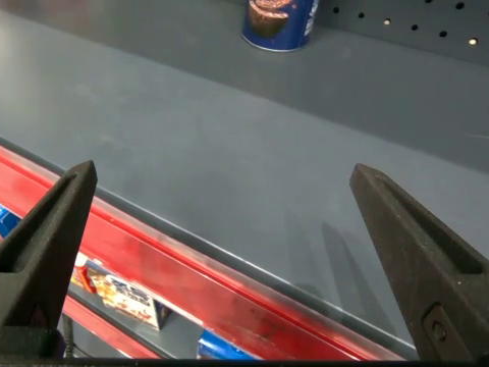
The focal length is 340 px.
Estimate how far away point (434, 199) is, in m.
0.228
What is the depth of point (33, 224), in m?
0.090
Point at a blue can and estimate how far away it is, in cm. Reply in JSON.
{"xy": [279, 19], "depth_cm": 30.5}
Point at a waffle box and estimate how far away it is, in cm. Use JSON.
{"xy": [125, 297], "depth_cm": 49.1}
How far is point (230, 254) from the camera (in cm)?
19.8
